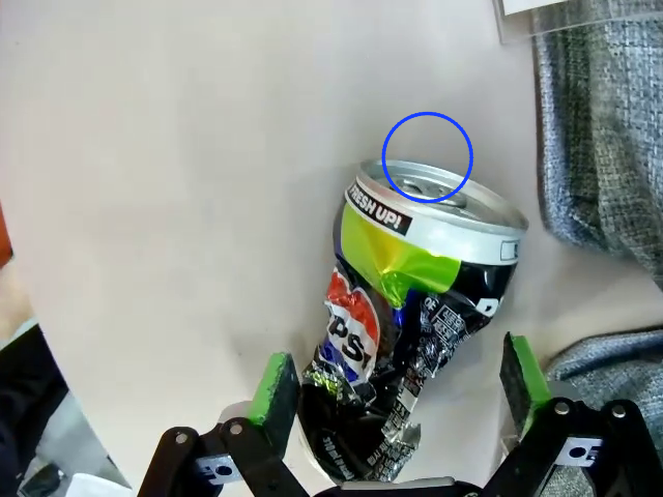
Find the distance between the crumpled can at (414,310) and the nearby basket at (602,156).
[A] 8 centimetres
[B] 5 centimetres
[A]
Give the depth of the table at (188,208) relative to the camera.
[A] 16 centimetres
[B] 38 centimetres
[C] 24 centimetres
[A]
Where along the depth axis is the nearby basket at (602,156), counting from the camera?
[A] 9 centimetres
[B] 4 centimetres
[A]
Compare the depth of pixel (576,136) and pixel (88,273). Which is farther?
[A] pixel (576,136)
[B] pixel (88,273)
[B]
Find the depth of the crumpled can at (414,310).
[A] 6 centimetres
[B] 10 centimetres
[B]
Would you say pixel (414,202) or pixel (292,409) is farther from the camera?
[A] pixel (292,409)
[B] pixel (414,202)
[A]
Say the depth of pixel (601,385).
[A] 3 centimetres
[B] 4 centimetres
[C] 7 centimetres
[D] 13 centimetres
[D]
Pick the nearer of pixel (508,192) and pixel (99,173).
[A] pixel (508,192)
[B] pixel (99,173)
[A]
